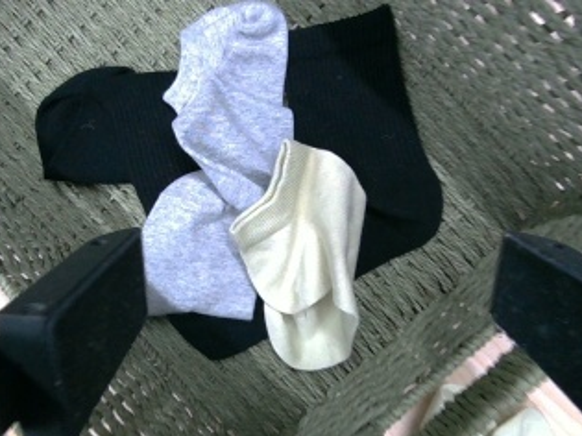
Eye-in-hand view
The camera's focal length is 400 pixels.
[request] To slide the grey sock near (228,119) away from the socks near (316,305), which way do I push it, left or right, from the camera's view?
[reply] left
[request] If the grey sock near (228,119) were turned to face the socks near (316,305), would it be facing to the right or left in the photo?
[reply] right
